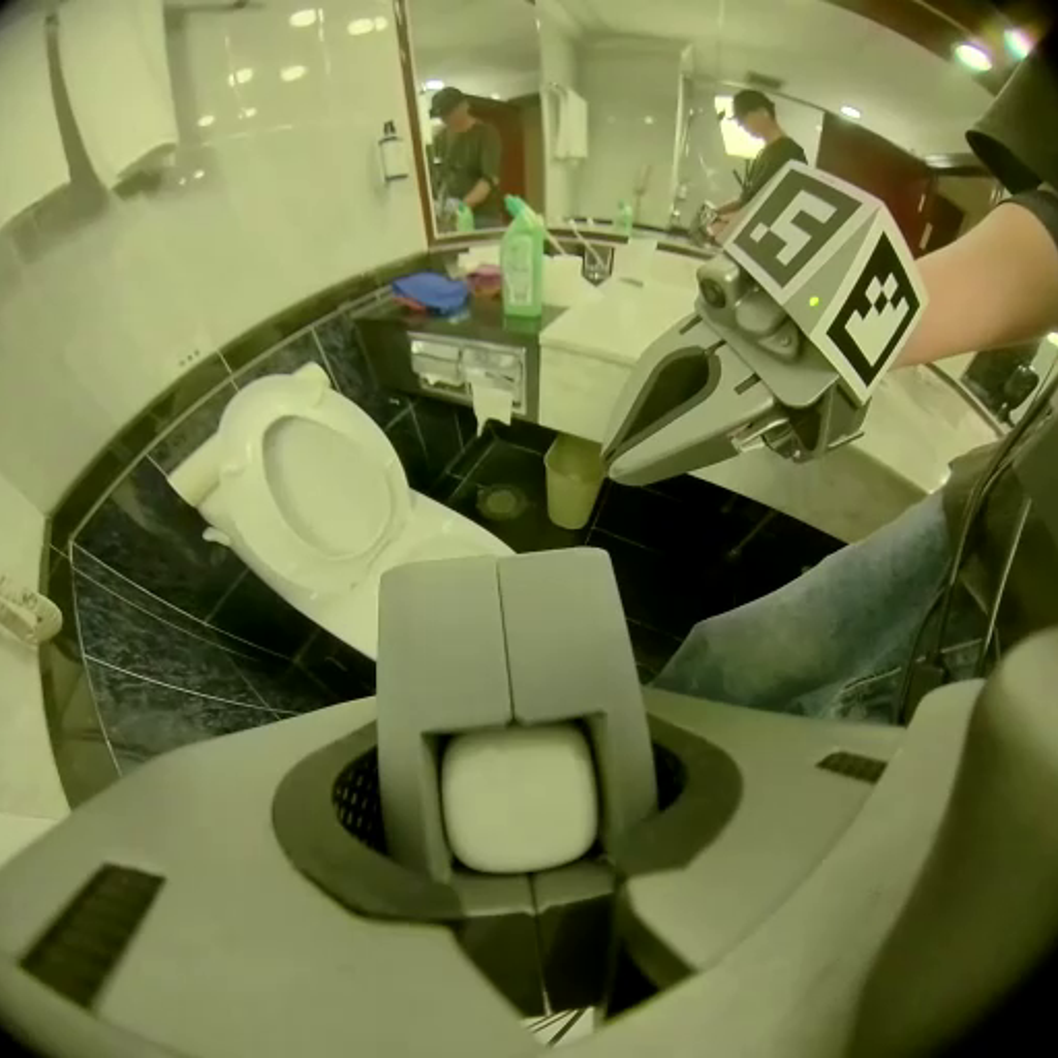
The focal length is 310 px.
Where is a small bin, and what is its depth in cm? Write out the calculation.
Position in the image: (571, 478)
Edges: (546, 474), (598, 492)
Span in the image = sqrt((598 - 546)**2 + (492 - 474)**2) = 55 px
Real span ~ 18.3 cm
Depth = focal length * real span / span in the image = 310 * 18.3 / 55 = 103.1 cm
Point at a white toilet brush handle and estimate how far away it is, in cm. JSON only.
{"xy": [515, 804], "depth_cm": 5.9}
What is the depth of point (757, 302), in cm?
10.9
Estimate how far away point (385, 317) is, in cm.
65.4
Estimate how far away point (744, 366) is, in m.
0.127
